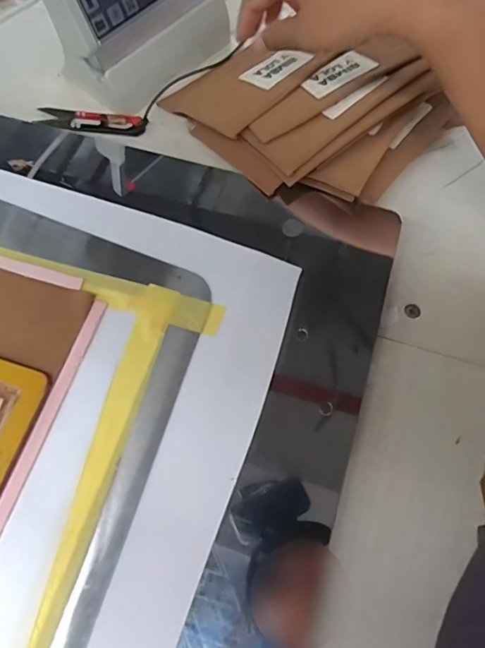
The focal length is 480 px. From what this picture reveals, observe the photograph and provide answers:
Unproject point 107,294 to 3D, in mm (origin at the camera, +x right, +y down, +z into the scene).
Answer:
(-100, -22, 352)

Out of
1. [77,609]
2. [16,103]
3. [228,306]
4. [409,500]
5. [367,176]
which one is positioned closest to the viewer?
[77,609]

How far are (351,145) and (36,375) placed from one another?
0.985ft

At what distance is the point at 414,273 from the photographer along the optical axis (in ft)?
1.237

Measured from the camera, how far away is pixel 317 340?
676 millimetres

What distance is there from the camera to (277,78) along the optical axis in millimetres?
416

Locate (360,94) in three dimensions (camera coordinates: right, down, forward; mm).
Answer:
(95, -185, 384)

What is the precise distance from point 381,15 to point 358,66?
0.108m

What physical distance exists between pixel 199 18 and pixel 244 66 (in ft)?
0.265

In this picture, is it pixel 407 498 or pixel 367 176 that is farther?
pixel 367 176

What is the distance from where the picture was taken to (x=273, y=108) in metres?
0.400

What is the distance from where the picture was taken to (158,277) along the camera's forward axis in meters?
0.358

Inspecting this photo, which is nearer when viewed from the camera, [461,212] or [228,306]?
[228,306]

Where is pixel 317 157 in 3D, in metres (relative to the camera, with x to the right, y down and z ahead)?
(0.059, -0.132, 0.376)

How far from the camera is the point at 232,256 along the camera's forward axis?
0.361 meters

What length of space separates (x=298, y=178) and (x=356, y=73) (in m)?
0.113

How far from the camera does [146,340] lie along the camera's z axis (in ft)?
1.103

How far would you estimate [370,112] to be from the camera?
38.1 cm

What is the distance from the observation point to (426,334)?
1.186ft

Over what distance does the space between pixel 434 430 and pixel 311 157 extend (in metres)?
0.225

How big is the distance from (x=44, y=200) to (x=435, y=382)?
0.334 m

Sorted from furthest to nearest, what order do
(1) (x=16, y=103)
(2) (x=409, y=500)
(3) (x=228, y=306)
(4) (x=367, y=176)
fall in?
(1) (x=16, y=103)
(4) (x=367, y=176)
(3) (x=228, y=306)
(2) (x=409, y=500)

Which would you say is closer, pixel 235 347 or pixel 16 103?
pixel 235 347
